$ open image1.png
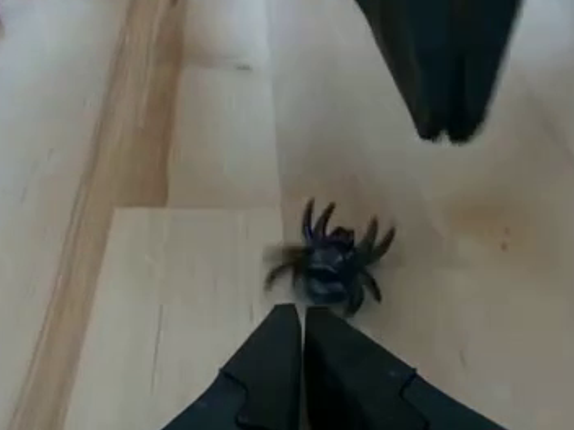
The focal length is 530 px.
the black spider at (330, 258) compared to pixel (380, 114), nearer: black spider at (330, 258)
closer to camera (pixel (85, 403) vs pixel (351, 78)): pixel (85, 403)
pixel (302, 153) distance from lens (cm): 16
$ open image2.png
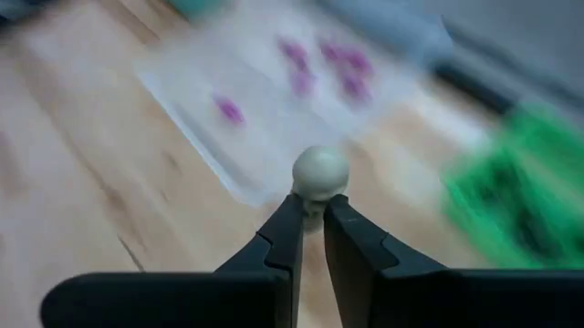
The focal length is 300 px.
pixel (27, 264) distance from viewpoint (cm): 28
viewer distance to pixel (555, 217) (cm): 26
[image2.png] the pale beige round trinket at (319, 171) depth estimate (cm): 10
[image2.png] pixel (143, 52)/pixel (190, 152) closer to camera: pixel (190, 152)
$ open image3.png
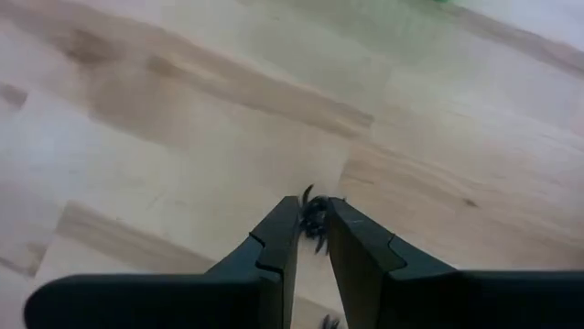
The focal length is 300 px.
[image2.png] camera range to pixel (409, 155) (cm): 30
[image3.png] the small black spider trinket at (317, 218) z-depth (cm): 15
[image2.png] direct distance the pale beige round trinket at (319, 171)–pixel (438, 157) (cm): 24
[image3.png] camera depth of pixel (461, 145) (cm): 16
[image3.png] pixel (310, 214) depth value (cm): 15
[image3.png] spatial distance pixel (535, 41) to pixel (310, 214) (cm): 15
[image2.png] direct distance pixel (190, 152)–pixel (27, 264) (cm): 18
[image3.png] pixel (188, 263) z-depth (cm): 15
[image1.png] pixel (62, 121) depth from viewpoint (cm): 16
